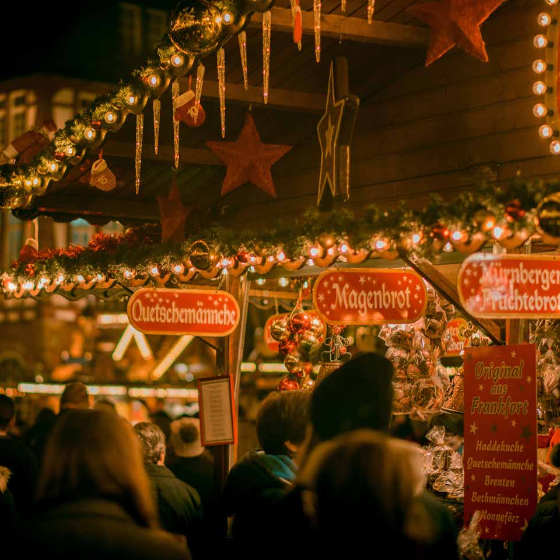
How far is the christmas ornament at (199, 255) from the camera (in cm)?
725.8
